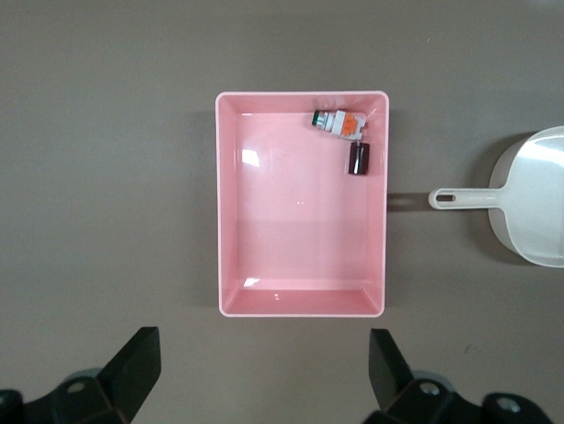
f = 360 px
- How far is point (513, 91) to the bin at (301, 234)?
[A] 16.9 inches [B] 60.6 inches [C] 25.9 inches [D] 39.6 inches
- [A]
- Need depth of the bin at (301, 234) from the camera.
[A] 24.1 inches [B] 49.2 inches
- [A]
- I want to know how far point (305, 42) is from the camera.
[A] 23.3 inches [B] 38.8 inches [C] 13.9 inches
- [A]
